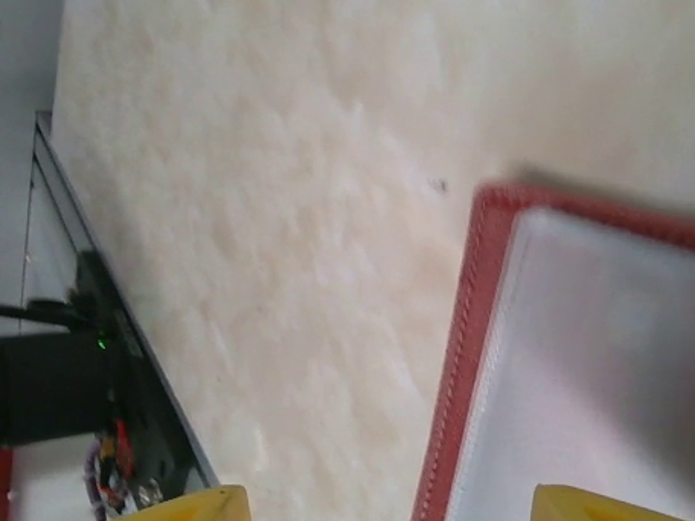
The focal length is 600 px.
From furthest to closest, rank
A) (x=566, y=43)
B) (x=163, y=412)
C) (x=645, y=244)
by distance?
(x=163, y=412)
(x=566, y=43)
(x=645, y=244)

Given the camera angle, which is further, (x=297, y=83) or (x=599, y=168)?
(x=297, y=83)

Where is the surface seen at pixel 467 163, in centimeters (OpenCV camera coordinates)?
(3.0, -2.4, 15.1)

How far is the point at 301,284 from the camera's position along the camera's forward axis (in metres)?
0.214

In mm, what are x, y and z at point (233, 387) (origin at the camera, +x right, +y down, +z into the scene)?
(-48, 55, 258)

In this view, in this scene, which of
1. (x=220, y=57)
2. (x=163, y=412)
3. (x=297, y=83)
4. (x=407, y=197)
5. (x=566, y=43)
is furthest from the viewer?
(x=163, y=412)

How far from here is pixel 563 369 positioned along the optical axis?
0.117 m

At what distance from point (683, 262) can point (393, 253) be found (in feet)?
0.287

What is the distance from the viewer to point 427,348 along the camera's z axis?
0.163m

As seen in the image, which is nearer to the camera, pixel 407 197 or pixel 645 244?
pixel 645 244

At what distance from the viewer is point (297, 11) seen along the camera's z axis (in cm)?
21.5

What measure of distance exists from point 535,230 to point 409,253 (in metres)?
0.051

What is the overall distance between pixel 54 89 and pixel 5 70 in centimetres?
3.9

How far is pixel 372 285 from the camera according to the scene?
18.2 centimetres

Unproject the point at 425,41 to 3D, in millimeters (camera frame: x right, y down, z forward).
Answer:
(21, -59, 163)

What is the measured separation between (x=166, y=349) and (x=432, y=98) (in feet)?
0.712

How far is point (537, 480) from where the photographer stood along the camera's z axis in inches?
4.82

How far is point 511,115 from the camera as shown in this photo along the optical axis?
14.0 centimetres

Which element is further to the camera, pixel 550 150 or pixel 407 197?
pixel 407 197

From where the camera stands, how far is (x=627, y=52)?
117 mm

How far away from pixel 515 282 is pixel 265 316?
0.128 meters

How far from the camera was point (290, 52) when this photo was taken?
0.718ft

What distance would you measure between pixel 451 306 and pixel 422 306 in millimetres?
11
